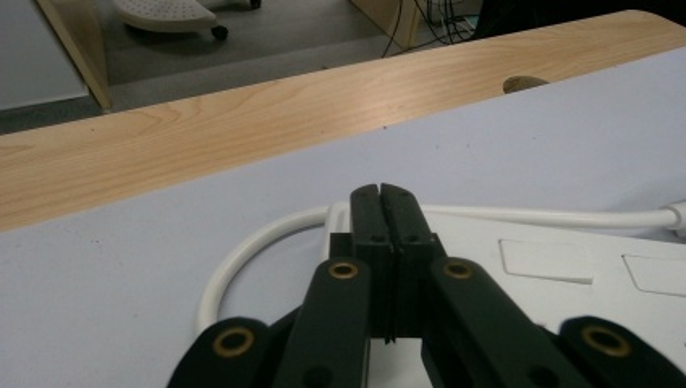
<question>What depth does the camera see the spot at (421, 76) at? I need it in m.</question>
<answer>0.278 m</answer>
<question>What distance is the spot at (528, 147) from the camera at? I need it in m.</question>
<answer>0.197 m</answer>
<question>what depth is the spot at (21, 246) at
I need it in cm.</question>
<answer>14.1 cm</answer>
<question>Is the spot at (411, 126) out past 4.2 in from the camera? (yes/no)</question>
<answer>yes</answer>
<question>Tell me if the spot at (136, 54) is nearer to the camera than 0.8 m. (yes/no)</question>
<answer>no</answer>
